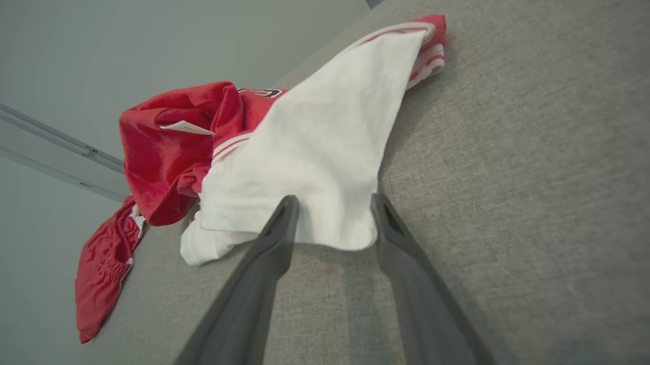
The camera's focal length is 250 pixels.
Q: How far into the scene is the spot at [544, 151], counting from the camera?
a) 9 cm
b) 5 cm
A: a
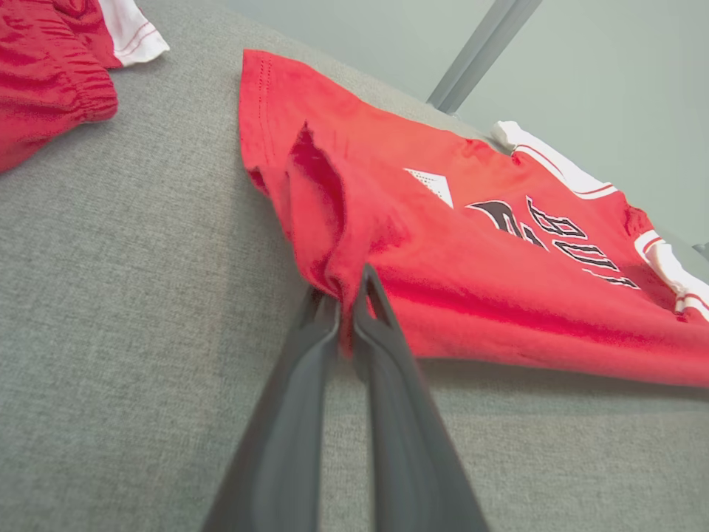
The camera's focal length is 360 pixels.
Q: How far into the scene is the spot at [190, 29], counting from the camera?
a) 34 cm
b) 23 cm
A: b
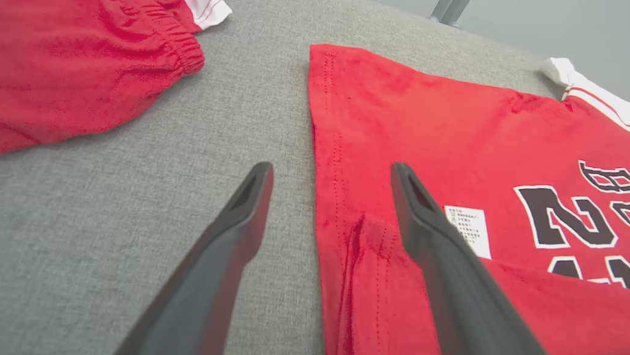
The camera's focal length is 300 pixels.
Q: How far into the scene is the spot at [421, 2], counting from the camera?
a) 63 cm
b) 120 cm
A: a
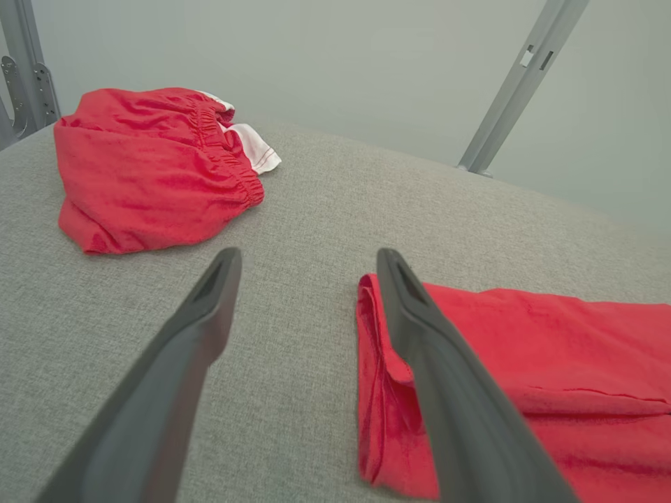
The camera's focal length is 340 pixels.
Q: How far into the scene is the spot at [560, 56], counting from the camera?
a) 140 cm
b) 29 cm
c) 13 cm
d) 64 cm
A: d
